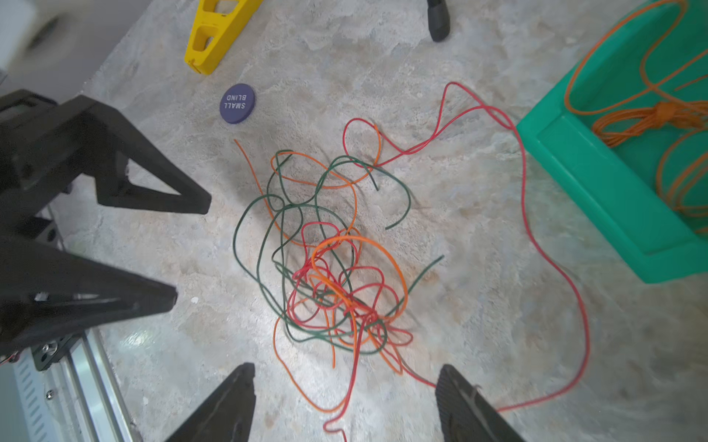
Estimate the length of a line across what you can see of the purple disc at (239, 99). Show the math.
Actual size: about 5.1 cm
Edge pixels: (225, 121), (249, 85)
Size in the image = sqrt((249 - 225)^2 + (121 - 85)^2) = 43 px
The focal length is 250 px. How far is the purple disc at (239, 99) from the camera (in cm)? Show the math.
Distance = focal length * actual size / size in the image = 250 * 5.1 / 43 = 29.7 cm
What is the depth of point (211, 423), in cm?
6.3
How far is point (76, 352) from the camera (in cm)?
30.6
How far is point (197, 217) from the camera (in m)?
0.29
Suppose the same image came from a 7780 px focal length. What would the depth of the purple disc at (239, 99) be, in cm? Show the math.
Distance = focal length * actual size / size in the image = 7780 * 5.1 / 43 = 922.7 cm
